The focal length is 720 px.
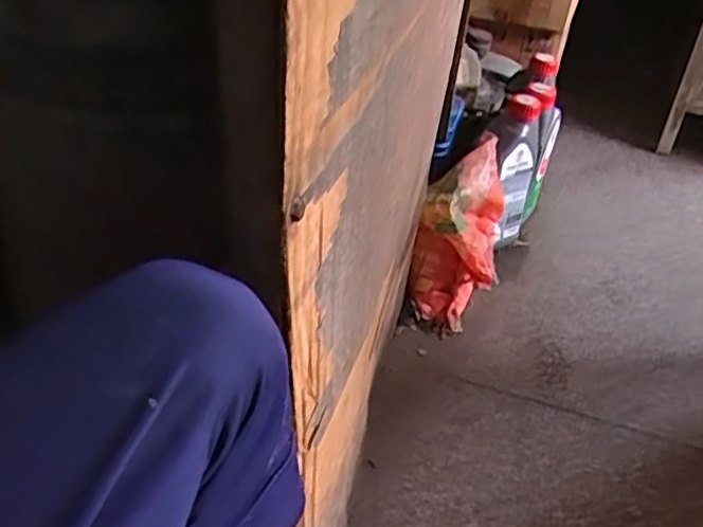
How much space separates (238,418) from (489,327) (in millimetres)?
763

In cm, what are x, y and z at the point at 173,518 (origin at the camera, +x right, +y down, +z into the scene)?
(-7.8, 11.1, 31.5)

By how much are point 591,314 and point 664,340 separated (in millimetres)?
106

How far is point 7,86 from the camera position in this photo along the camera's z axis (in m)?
0.628

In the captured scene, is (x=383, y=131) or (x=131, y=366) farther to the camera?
(x=383, y=131)

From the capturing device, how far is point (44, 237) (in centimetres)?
69.6

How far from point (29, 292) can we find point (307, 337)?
41.6 centimetres

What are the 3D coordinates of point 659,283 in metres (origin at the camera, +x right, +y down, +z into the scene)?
(0.511, 0.033, 1.198)

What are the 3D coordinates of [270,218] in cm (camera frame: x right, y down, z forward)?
(-4.1, -2.3, 36.4)

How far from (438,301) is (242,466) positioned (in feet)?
2.338

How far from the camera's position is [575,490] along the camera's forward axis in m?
0.800

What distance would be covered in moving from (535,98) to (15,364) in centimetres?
106.4

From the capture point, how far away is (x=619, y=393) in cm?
93.8

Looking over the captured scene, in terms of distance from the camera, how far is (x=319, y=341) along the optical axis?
0.462 meters

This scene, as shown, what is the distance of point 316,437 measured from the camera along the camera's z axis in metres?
0.516

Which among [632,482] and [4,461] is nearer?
[4,461]

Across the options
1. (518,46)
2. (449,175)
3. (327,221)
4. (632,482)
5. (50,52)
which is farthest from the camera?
(518,46)

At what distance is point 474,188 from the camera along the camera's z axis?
1070mm

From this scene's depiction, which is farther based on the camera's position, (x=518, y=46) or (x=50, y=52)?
(x=518, y=46)

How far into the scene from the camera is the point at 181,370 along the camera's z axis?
0.997 feet

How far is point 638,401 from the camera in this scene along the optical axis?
92.7cm

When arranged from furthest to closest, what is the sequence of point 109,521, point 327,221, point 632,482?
1. point 632,482
2. point 327,221
3. point 109,521

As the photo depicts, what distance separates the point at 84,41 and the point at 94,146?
0.314 ft
